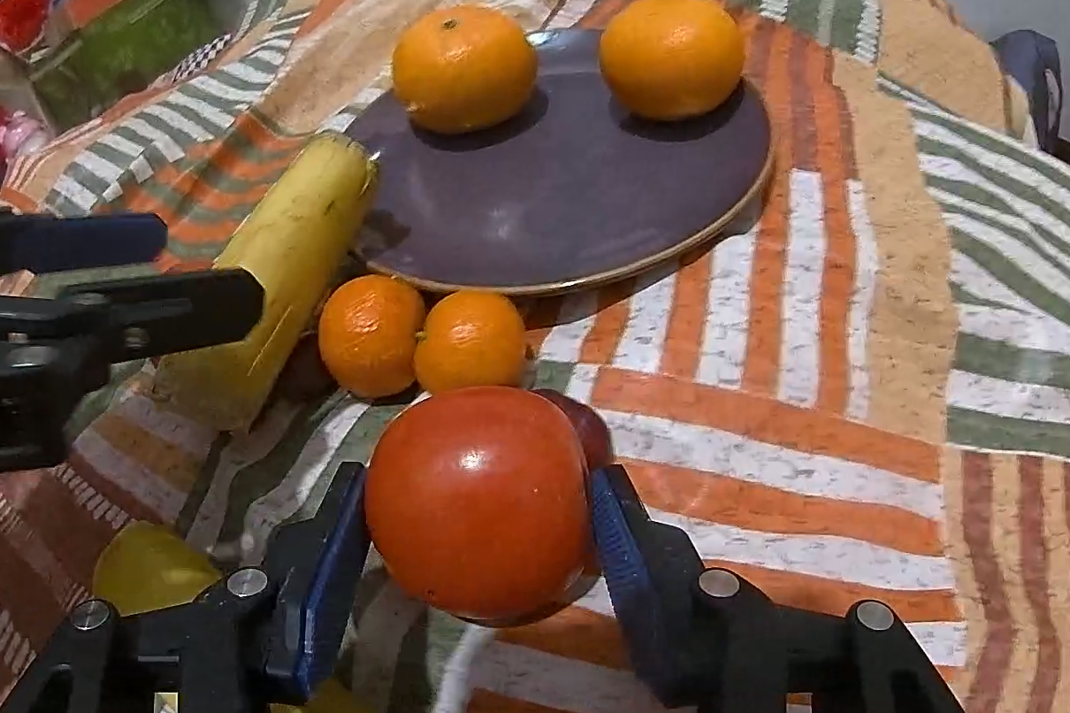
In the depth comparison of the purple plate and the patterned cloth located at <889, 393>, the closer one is the patterned cloth.
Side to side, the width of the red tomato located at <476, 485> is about 4 cm.
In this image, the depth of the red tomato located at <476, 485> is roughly 9 cm.
